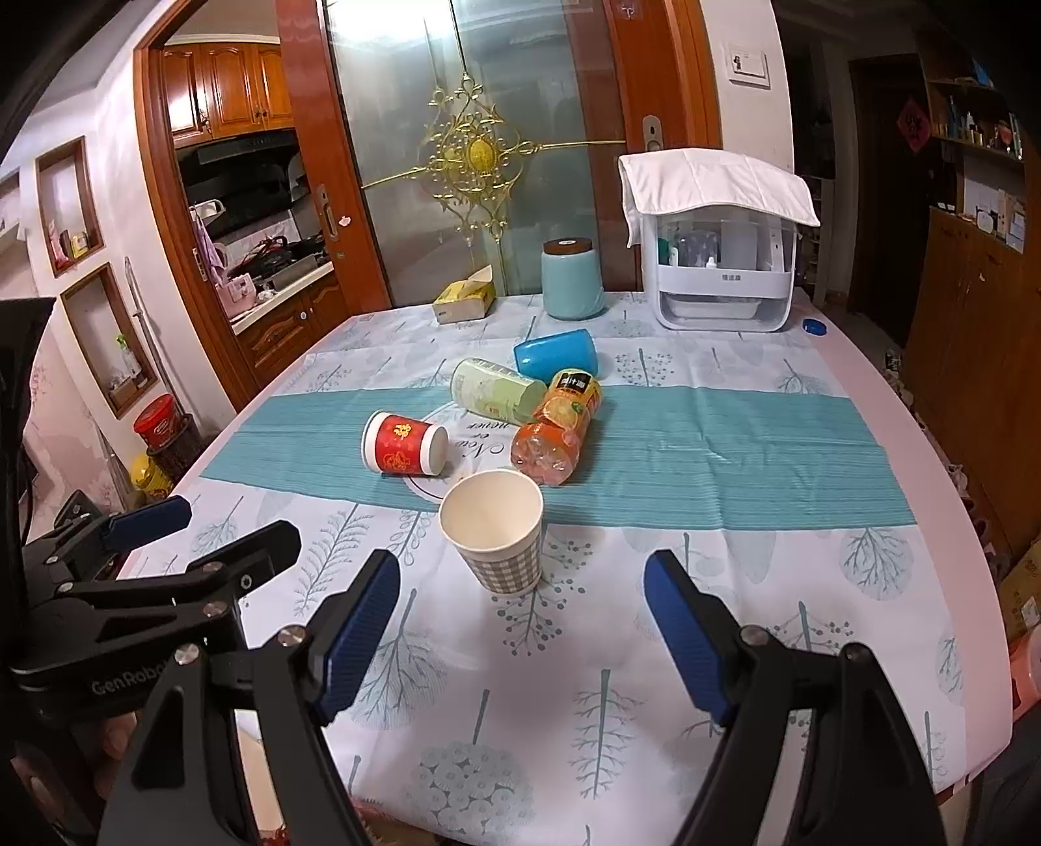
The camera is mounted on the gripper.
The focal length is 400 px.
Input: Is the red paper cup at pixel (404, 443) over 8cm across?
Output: nope
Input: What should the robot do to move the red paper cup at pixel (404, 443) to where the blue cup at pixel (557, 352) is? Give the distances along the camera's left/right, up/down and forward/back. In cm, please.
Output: right: 16cm, up: 12cm and forward: 10cm
